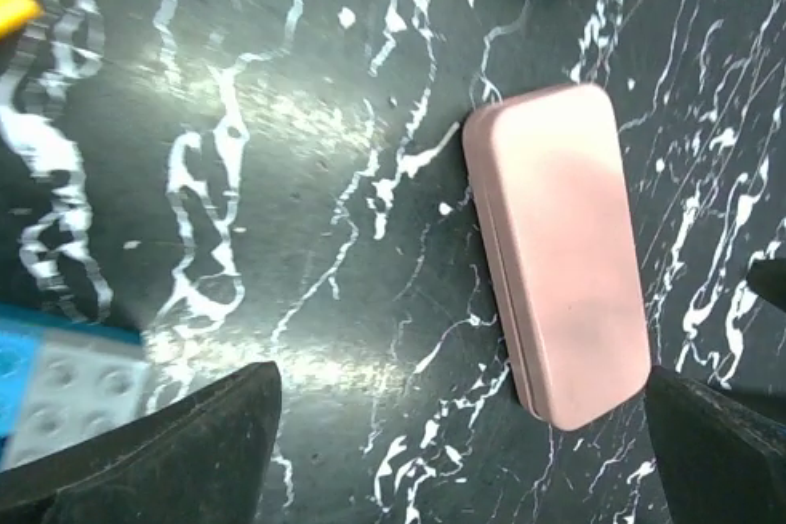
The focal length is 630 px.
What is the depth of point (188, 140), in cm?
23.5
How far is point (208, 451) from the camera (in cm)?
11.0
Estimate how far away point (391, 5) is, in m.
0.262
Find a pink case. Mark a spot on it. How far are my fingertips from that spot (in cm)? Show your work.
Where the fingertips would meet: pixel (462, 383), depth ≈ 14.9 cm
Pink case: pixel (540, 149), depth ≈ 27.6 cm
Forward = object depth − fingertip depth = 27.6 − 14.9 = 12.7 cm
Right of the fingertips ≈ 3.3 cm
Down from the fingertips ≈ -8.7 cm
Distance = √(forward² + right² + down²) = √(12.7² + 3.3² + (-8.7)²) = 15.7 cm
